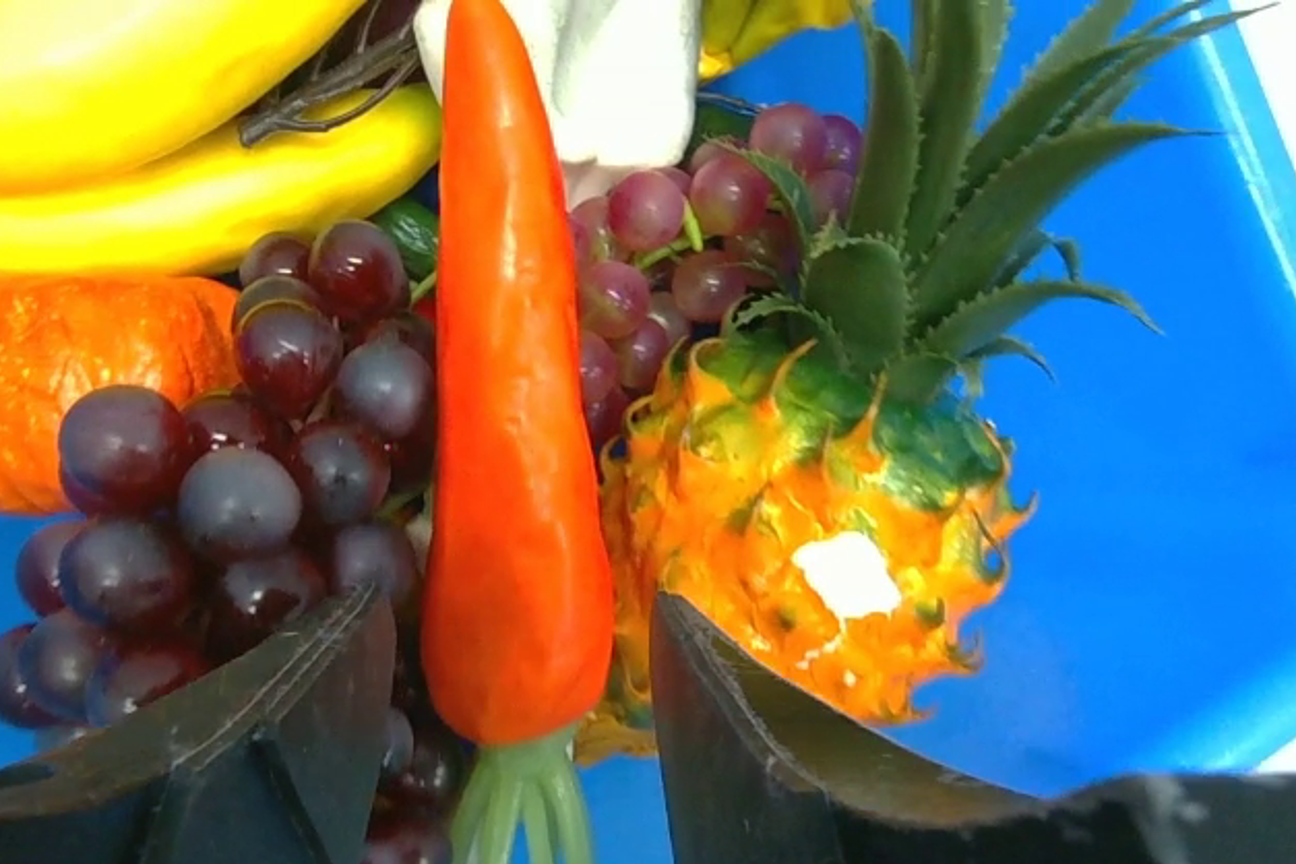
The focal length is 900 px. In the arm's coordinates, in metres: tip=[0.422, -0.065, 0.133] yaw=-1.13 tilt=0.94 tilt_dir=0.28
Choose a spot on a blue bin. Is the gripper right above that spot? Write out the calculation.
Blue bin: pixel (1193, 621)
Going straight down, the gripper lands at: (493, 595)
Offset right in the image ≈ 0.166 m
Offset up in the image ≈ -0.007 m
Image right, in the arm's axes = (cos(yaw), sin(yaw)) = (cos(-1.13), sin(-1.13)) = (0.427, -0.904)
Image up, in the arm's axes = (-sin(yaw), cos(yaw)) = (0.904, 0.427)
Move = offset right · image right + offset up · image up = 0.166 · (0.427, -0.904) + (-0.007) · (0.904, 0.427) = (0.065, -0.153) m
Goal = tip + move = (0.422, -0.065) + (0.065, -0.153) = (0.487, -0.218) m
Distance to move = √(0.065² + (-0.153)²) = 0.166 m
Lined up (within 0.02 m)? 0.166 ≥ 0.02, so no
